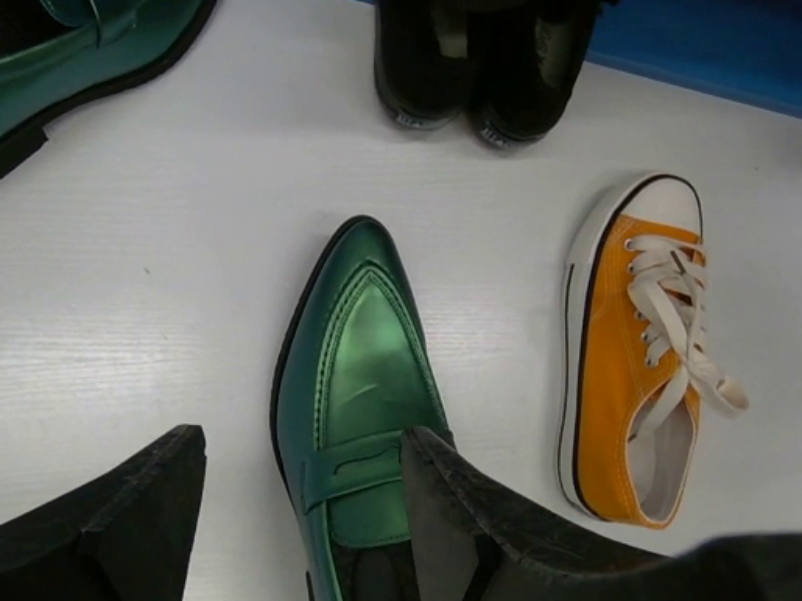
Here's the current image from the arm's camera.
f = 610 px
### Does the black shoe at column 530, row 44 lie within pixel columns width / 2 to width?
Yes

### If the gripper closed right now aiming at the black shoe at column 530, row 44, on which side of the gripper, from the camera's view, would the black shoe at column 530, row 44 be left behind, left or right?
Right

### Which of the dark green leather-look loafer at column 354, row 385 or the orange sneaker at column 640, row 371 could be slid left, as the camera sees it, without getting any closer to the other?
The dark green leather-look loafer

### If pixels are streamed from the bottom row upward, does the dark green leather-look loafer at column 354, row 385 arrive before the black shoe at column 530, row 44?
Yes

